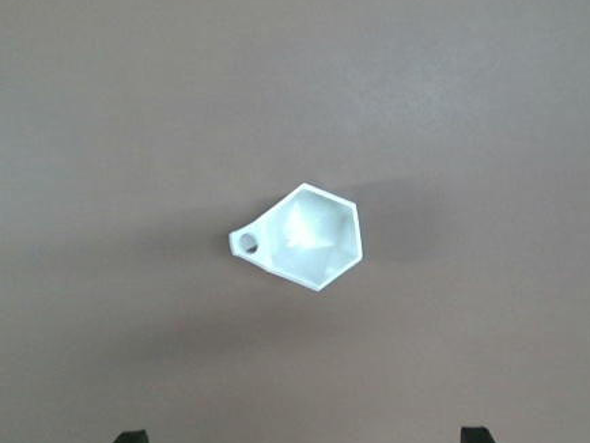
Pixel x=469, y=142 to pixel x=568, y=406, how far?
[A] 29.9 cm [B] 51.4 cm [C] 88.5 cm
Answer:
A
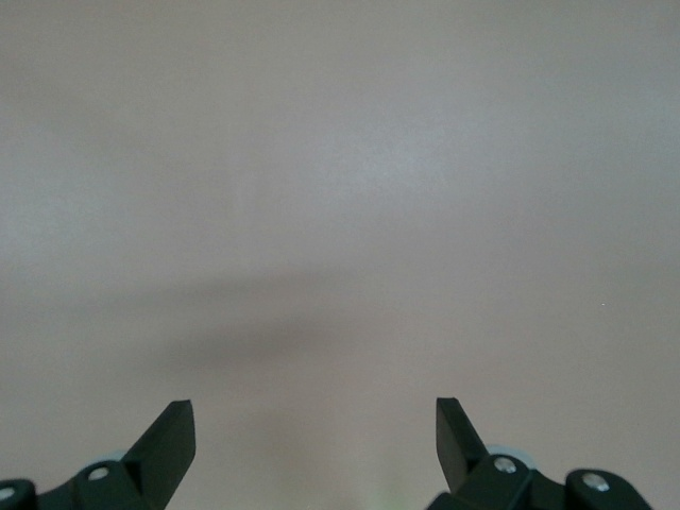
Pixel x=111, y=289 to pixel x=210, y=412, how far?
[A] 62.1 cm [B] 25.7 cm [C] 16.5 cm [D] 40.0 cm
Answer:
B
